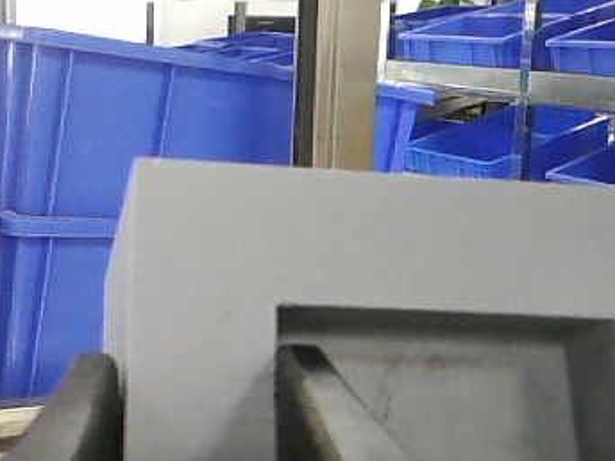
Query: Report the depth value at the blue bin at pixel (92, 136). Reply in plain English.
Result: 761 mm, roughly.
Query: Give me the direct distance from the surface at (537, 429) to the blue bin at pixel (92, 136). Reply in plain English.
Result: Estimated: 682 mm.
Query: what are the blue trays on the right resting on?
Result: metal shelves
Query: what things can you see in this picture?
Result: a gray block-like object, blue bins, metal shelving, dark gripper fingers
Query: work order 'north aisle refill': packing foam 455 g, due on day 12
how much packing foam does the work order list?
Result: 455 g
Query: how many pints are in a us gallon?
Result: 8 pints
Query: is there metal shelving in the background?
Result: yes, there's metal shelving in the background.
